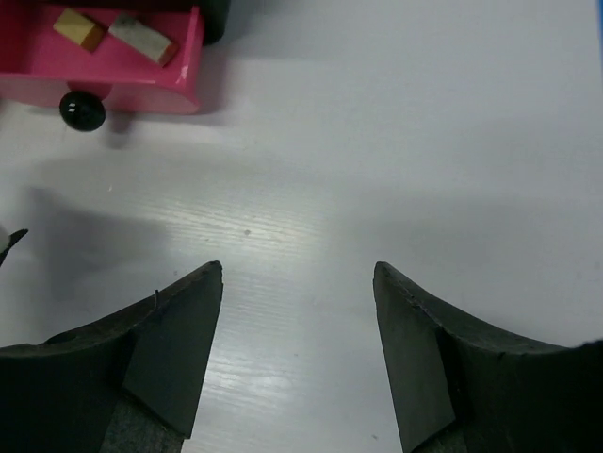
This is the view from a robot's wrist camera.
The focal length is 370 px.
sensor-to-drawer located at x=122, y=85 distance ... 0.26 metres
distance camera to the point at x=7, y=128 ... 0.32 metres
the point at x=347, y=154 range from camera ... 0.28 metres
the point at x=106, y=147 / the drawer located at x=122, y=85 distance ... 0.07 metres
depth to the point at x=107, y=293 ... 0.29 metres
